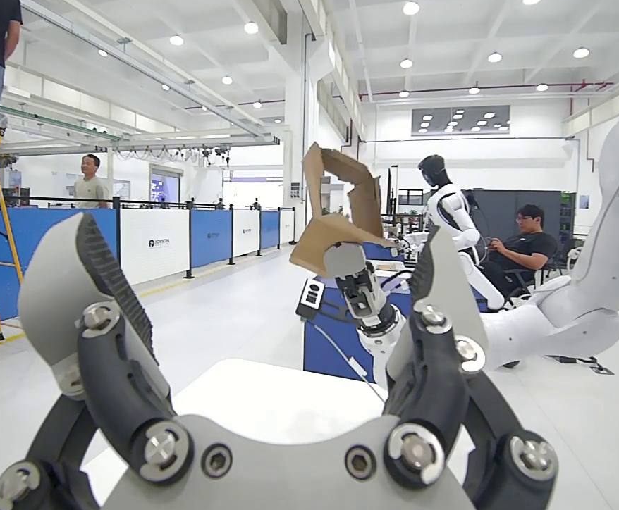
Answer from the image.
### Taking depth into account, what's the distance between pixel (216, 210) and pixel (151, 124)?
a: 5.64 m
b: 10.00 m
c: 3.18 m
d: 17.75 m
c

### What distance is pixel (578, 154) from the camera at?
a: 6.80 m
b: 4.58 m
c: 10.11 m
a

### What's the depth to pixel (498, 84)?
a: 7.04 m
b: 10.70 m
a

### Which is at a greater distance from the camera, pixel (313, 384) or pixel (393, 84)?
a: pixel (393, 84)
b: pixel (313, 384)
a

